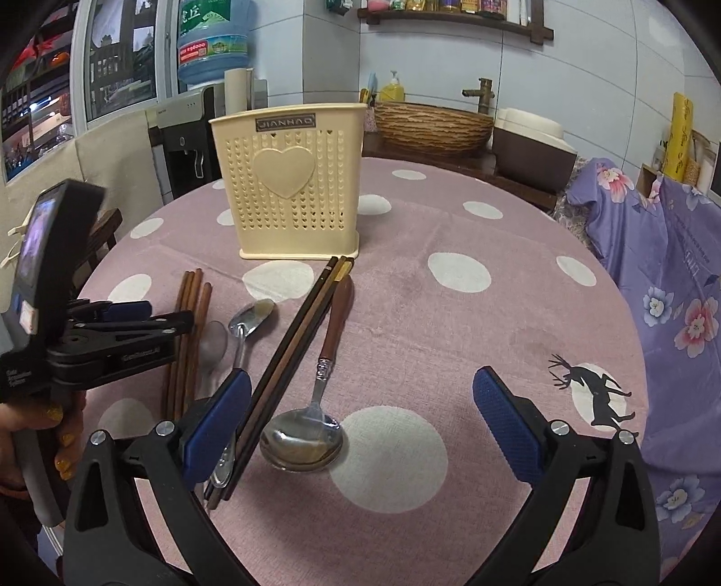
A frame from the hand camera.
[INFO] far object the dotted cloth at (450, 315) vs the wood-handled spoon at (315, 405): The dotted cloth.
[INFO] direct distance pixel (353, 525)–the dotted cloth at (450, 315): 17.7 cm.
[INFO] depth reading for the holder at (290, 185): 23.2 cm.
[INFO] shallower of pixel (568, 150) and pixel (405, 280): Pixel (405, 280).
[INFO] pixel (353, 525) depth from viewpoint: 10.6 cm.
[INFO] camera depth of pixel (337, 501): 11.7 cm.
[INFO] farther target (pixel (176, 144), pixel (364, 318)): Pixel (176, 144).
